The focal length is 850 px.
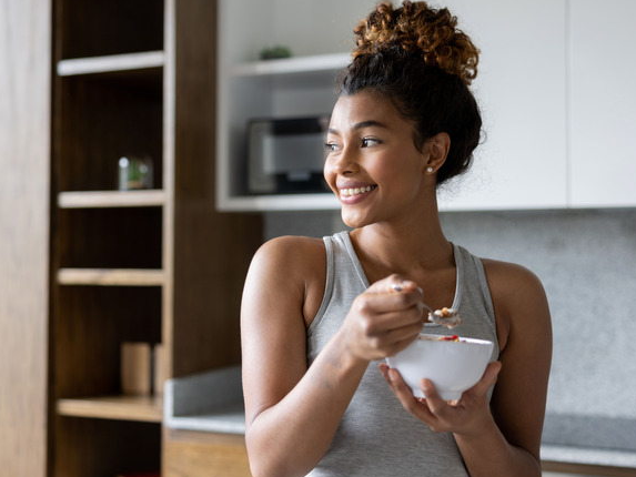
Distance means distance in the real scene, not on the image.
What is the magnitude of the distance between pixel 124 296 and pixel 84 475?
53 cm

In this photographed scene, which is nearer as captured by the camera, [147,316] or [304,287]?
[304,287]

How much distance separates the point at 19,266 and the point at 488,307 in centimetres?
154

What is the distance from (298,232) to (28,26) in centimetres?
97

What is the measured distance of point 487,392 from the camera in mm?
1056

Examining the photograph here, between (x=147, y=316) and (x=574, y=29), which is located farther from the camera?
(x=147, y=316)

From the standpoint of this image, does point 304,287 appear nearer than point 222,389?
Yes

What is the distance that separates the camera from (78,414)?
7.48 ft

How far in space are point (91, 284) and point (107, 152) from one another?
40cm

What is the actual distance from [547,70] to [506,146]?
200mm

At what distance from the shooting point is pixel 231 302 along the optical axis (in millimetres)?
2482

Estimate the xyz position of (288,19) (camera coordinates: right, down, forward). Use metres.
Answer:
(-0.09, -0.66, 2.56)

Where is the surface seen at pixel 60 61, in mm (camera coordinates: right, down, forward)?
(-708, -487, 2332)

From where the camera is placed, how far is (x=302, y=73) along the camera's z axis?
2306 millimetres

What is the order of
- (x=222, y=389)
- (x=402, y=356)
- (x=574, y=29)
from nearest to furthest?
(x=402, y=356) < (x=574, y=29) < (x=222, y=389)

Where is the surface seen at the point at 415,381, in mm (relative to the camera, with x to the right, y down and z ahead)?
(105, 154, 922)

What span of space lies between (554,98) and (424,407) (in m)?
1.26

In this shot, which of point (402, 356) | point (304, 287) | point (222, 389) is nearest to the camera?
point (402, 356)

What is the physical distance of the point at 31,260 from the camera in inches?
90.7

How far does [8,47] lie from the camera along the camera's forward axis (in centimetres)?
234

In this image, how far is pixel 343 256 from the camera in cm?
118

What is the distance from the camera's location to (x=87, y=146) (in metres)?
2.43

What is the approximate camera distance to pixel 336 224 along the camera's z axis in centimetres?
256
